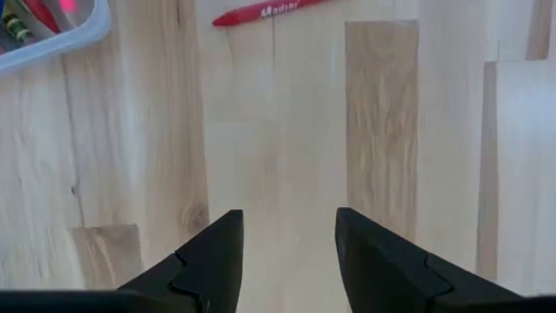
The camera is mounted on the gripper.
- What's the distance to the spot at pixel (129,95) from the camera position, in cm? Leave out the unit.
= 20.1
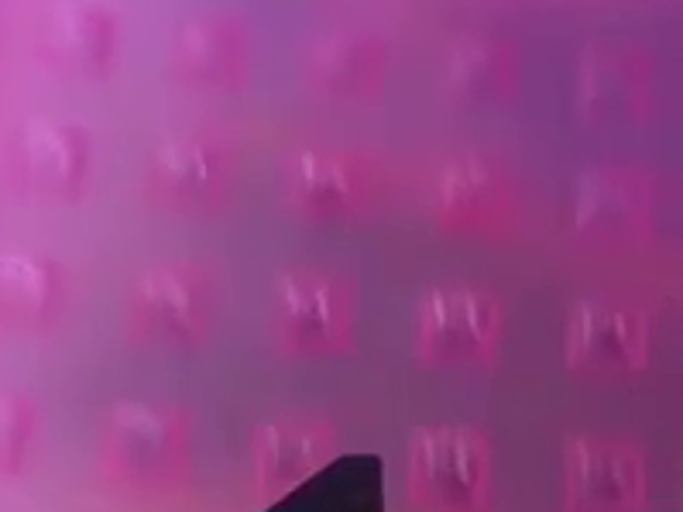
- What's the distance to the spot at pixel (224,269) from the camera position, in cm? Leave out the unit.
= 15.2
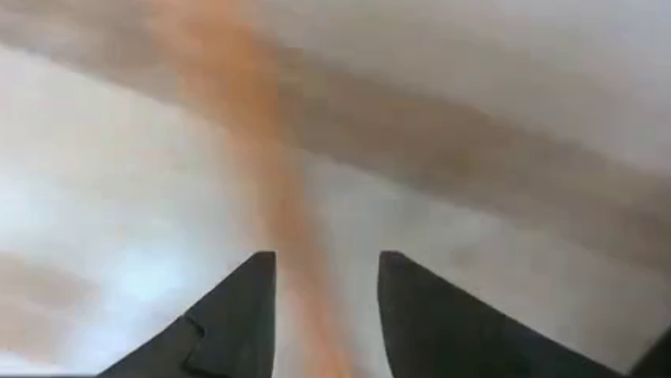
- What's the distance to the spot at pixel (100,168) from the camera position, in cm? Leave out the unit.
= 11.1
